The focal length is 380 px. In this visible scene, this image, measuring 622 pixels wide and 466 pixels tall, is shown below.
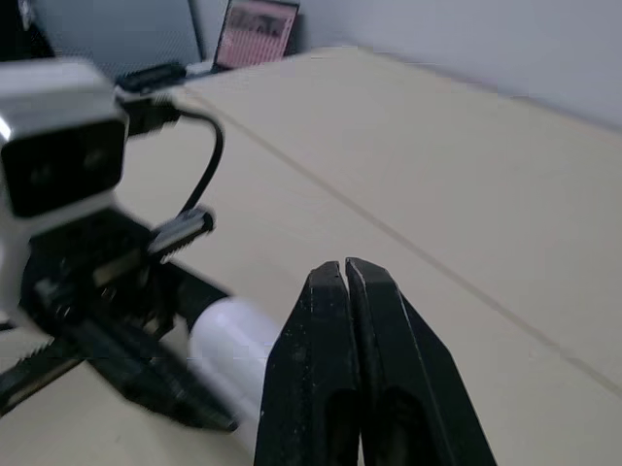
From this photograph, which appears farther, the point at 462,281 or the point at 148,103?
the point at 462,281

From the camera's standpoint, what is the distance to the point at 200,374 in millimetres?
123

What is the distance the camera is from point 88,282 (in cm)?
14.0

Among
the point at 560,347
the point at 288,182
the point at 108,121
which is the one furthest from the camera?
the point at 288,182

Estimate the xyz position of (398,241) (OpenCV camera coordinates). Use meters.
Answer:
(0.077, 0.006, 0.340)

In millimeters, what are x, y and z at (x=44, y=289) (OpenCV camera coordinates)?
(-97, 20, 136)

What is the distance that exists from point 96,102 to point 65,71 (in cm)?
1.4

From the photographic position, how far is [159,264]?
0.17m

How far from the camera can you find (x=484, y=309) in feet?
0.92

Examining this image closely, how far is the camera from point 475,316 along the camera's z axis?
27.5 centimetres

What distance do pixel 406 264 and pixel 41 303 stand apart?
25.3 centimetres

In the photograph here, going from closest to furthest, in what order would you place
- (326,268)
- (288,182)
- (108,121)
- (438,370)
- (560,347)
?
(438,370)
(326,268)
(108,121)
(560,347)
(288,182)

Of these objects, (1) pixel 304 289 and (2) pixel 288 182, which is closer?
(1) pixel 304 289

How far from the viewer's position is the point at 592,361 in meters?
0.24

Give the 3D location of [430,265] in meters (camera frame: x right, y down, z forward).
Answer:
(0.097, 0.026, 0.316)

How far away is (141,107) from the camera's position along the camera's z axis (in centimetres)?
15.5

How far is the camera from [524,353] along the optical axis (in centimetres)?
25.0

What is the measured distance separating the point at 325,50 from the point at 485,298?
67.7 cm

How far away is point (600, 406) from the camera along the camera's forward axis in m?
0.22

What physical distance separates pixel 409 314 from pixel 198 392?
7.4 centimetres

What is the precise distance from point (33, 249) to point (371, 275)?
132 mm

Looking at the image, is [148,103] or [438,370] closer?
[438,370]

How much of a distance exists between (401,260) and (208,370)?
22.7 centimetres
